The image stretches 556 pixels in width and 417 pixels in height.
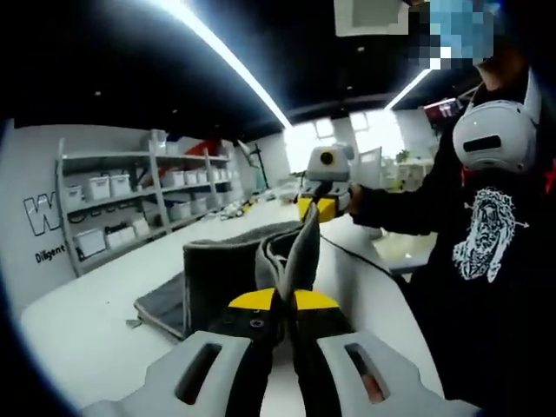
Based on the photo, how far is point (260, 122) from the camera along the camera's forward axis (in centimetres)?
495.0

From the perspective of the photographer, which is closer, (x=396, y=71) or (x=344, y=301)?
(x=344, y=301)

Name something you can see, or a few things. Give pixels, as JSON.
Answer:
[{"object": "white bench", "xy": [95, 313]}]

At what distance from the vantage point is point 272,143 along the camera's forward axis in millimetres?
5879

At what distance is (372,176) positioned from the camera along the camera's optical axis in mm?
1042

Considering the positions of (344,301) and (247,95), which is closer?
(344,301)

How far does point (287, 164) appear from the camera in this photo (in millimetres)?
5808

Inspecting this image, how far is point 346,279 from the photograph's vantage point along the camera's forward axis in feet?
0.84

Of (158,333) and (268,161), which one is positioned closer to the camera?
(158,333)

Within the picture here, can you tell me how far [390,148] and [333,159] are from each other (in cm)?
603.3

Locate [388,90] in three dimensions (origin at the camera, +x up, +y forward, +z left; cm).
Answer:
(325.0, 370.2, -298.2)

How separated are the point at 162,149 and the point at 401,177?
5040 millimetres

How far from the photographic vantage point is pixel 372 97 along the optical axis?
13.819 ft

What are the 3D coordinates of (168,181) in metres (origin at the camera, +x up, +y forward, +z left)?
(0.448, 2.646, 1.891)

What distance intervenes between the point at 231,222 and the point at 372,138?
5658mm

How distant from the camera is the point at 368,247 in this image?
33.7 centimetres

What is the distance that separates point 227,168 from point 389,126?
5.28 metres

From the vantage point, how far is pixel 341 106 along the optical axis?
4.71 metres
